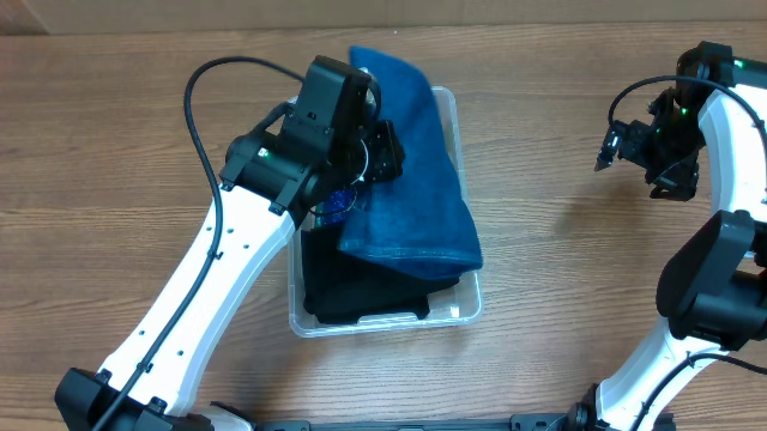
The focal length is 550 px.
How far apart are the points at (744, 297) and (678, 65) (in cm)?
35.7
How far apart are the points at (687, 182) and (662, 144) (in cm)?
7.8
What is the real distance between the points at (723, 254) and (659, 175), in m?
0.299
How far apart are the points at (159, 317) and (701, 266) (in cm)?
45.7
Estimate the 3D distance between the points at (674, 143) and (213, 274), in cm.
58.6
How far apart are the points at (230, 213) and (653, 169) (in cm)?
58.3
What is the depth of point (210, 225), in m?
0.437
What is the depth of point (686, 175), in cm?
74.9
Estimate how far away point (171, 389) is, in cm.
39.0
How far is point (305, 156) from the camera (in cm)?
46.1
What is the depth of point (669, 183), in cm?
75.2
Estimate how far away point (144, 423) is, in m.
0.378
